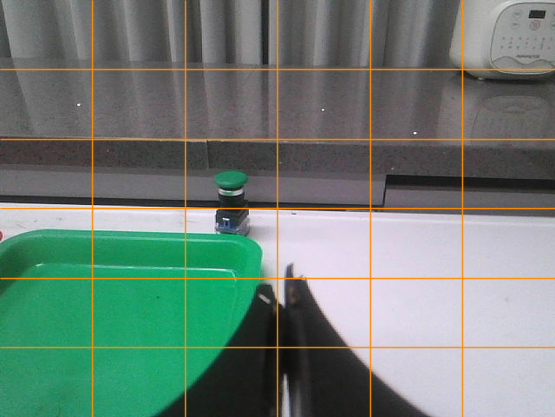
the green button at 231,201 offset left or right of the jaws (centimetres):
5.3 left
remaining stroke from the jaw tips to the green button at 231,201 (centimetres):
33.7
